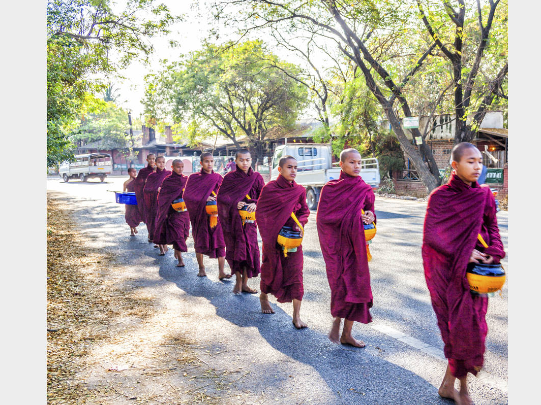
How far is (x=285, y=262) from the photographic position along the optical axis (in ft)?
16.5

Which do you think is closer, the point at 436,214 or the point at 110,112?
the point at 436,214

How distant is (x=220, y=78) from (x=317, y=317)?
25070 mm

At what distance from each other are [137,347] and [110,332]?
60 cm

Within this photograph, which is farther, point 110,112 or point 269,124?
point 110,112

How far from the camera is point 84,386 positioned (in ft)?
12.0

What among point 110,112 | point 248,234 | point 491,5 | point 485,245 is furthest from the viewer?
point 110,112

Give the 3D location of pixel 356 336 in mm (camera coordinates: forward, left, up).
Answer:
(4687, -868, -1354)

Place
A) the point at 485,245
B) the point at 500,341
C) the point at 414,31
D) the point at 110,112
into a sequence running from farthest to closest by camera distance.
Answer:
the point at 110,112 > the point at 414,31 > the point at 500,341 > the point at 485,245

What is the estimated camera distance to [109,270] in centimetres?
795

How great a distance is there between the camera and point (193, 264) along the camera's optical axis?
27.3 feet

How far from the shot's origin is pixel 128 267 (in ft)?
26.7

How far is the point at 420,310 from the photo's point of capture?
5.46 metres

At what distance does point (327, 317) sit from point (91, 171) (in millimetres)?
36276

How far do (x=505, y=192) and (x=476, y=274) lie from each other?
16.4m

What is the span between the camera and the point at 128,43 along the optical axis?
12296 mm

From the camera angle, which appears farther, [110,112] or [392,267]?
[110,112]

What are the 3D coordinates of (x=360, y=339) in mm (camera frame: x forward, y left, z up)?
(4613, -890, -1358)

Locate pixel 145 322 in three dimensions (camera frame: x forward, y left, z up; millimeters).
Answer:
(5227, 1398, -1342)

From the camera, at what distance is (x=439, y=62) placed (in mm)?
15725

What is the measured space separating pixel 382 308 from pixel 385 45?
1792cm

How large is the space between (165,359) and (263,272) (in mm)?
1467

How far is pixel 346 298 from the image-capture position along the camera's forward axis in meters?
4.23
